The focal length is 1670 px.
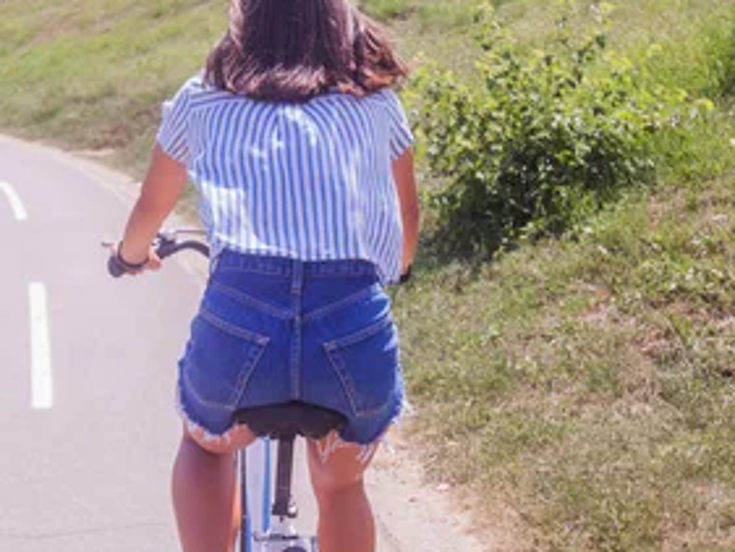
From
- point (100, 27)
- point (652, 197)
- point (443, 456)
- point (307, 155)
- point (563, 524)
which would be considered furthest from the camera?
point (100, 27)

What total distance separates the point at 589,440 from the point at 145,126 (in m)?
20.6

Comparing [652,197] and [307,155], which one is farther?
[652,197]

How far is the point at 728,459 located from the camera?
6463 millimetres

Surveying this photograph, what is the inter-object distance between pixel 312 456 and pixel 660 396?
3874 mm

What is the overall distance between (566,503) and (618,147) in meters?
4.78

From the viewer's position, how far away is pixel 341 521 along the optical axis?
3.94 m

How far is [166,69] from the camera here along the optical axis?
31.8 meters

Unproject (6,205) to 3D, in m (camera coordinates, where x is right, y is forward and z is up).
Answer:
(-3.99, 18.31, 0.79)

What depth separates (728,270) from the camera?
339 inches

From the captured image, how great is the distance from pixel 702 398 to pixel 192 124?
395 centimetres

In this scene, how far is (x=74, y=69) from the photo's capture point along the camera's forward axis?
120 feet

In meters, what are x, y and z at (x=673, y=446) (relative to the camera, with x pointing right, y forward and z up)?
(1.21, 6.75, -0.68)

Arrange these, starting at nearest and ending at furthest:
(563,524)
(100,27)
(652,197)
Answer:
(563,524) < (652,197) < (100,27)

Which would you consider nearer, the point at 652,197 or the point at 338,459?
the point at 338,459

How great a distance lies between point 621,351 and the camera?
26.7 feet

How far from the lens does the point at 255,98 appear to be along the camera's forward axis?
3810 millimetres

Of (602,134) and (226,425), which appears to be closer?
(226,425)

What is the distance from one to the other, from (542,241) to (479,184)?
0.77 m

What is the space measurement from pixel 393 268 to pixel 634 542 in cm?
245

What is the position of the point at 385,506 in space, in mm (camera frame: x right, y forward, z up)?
(79, 7207, -991)

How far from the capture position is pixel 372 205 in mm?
3786

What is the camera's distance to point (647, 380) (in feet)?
25.2
